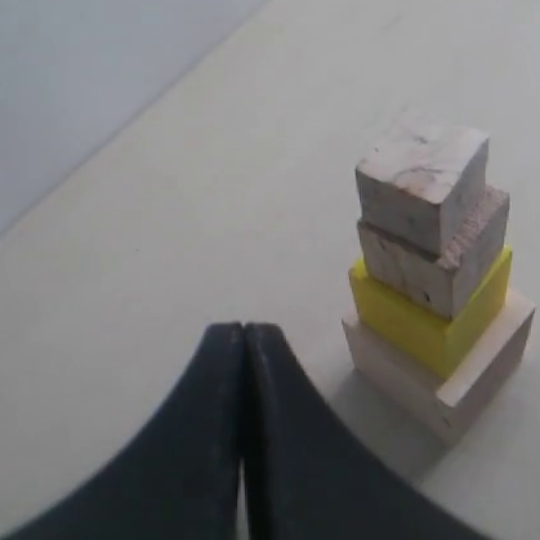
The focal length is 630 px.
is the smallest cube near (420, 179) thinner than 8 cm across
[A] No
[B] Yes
B
